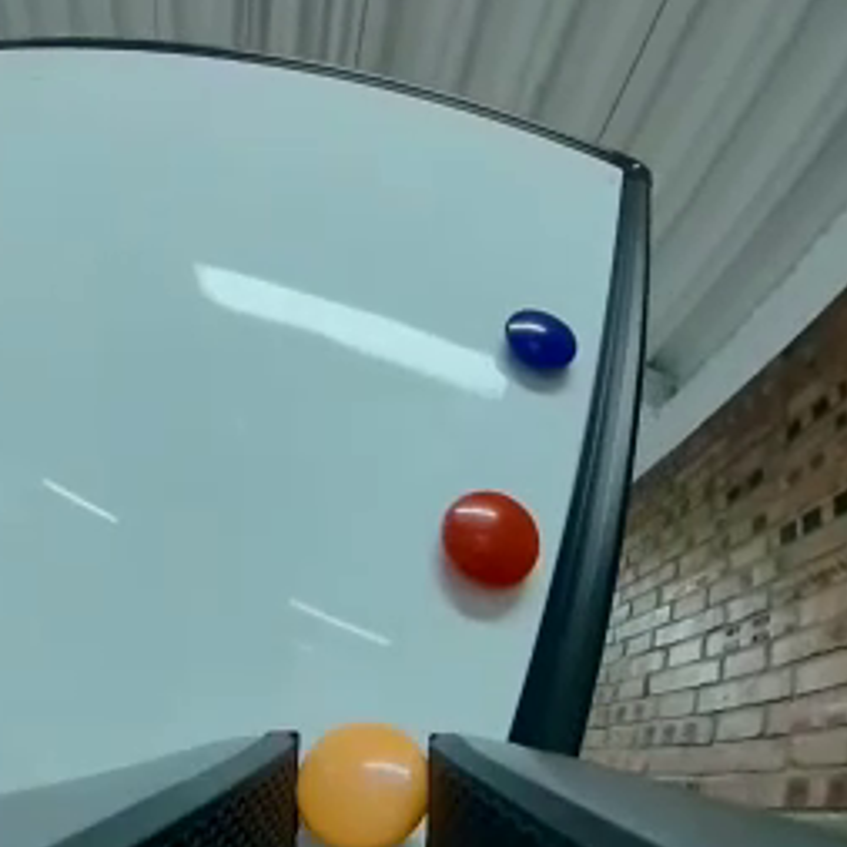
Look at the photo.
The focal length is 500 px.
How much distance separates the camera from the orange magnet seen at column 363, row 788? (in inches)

Roughly 4.3in.

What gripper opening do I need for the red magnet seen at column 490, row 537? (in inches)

Roughly 1.2in.

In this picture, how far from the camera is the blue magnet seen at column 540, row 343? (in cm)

Roughly 18.6cm.

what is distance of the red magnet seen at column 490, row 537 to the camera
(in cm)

Roughly 14.2cm.

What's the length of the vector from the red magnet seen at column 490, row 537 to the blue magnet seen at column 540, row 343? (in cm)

Roughly 8.9cm.

